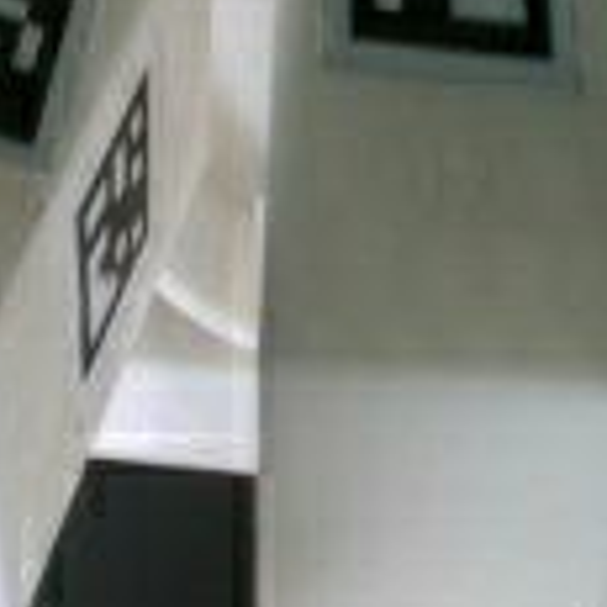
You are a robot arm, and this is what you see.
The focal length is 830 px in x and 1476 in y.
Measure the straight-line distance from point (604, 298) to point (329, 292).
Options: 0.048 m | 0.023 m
0.023 m
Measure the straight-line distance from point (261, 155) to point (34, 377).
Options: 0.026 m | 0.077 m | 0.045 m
0.077 m
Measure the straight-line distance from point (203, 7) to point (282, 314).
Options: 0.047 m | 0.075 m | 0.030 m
0.075 m
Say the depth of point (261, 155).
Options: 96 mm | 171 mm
171 mm
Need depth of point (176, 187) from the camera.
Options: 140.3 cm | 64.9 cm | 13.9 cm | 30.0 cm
13.9 cm
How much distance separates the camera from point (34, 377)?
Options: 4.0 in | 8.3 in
4.0 in
